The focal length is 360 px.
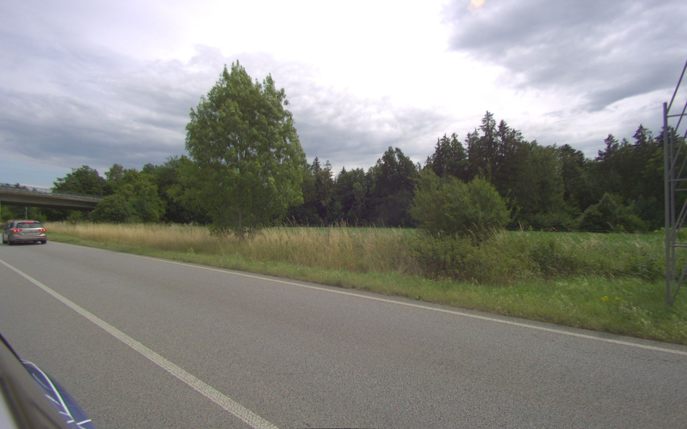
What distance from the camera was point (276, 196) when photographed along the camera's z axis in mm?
17374

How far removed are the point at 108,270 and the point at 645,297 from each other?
13058 mm

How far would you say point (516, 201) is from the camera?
9.82m

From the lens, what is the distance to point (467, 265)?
8785 mm

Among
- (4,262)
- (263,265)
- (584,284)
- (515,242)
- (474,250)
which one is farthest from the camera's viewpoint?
(4,262)

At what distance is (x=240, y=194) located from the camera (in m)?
18.6

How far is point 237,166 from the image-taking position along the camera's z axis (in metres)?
18.2

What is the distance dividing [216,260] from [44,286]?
5815 mm

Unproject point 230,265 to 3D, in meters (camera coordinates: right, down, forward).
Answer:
(-3.40, 1.61, 11.28)

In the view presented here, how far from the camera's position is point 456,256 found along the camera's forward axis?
344 inches

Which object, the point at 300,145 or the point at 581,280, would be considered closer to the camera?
the point at 581,280

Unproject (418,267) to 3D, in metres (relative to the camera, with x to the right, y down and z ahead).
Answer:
(2.17, 1.43, 9.69)

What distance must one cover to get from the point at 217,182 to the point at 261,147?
9.44 feet

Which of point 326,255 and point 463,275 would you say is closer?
point 463,275

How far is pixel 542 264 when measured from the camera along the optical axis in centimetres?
943

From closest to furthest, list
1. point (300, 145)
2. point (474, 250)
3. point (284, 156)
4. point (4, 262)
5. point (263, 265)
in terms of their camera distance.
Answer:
point (474, 250) → point (263, 265) → point (4, 262) → point (300, 145) → point (284, 156)

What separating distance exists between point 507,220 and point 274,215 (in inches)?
441

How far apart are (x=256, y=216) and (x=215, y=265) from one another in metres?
7.82

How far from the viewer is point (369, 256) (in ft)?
36.3

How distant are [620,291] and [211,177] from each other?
19689 millimetres

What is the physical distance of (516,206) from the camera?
9865 mm

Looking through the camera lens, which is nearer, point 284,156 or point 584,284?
point 584,284

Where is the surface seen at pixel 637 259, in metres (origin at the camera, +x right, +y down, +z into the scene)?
(7.09, 1.07, 8.46)
